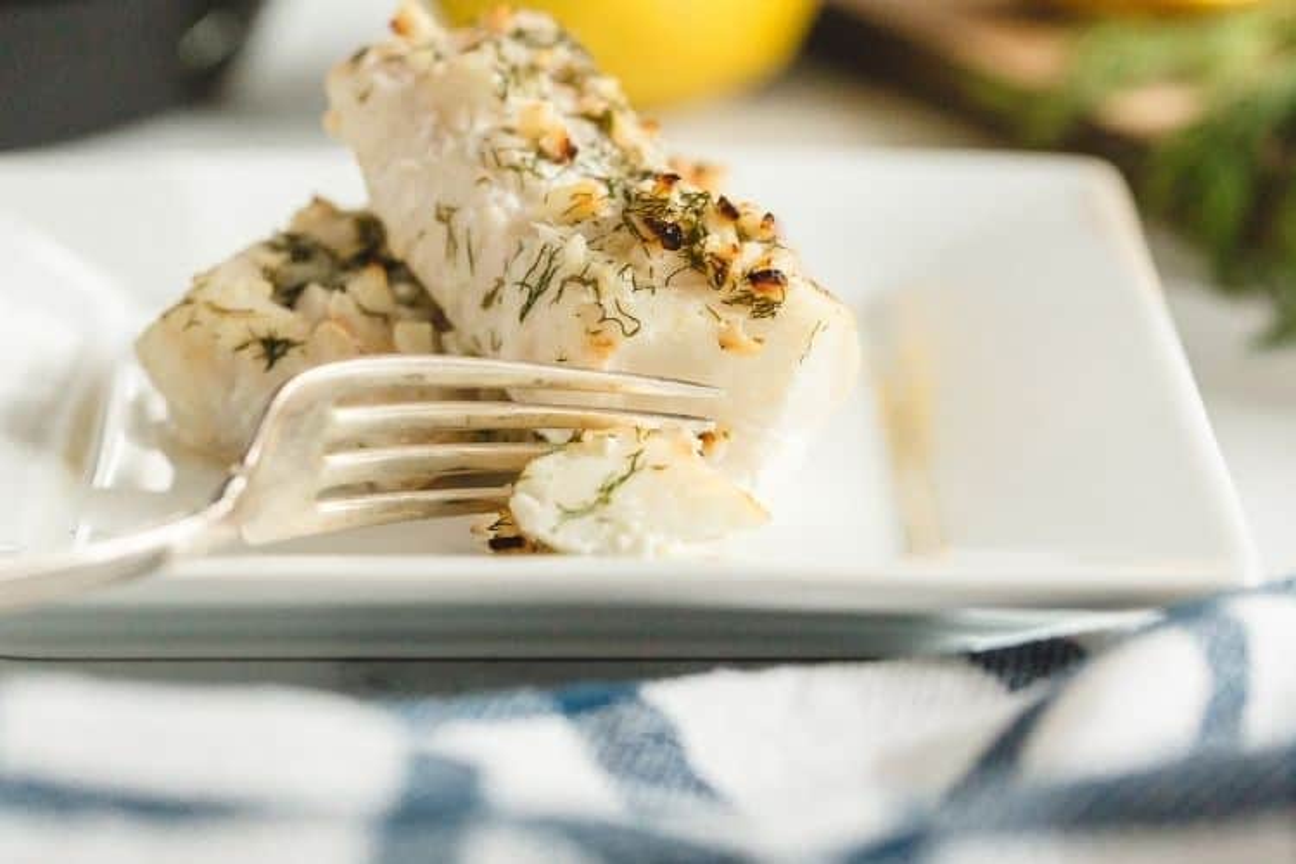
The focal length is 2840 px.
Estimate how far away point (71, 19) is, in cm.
49.6
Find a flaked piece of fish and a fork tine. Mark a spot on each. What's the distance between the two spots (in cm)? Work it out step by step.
Flaked piece of fish: at (280, 324), depth ~ 39.1 cm
Fork tine: at (489, 375), depth ~ 35.5 cm
Gap in the image plane ~ 3.2 cm
Depth gap = 39.1 - 35.5 = 3.6 cm
Straight-line distance = sqrt(gap in the image plane**2 + depth gap**2) = sqrt(3.2**2 + 3.6**2) = 4.8 cm
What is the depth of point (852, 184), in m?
0.479
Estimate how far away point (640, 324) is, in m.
0.358
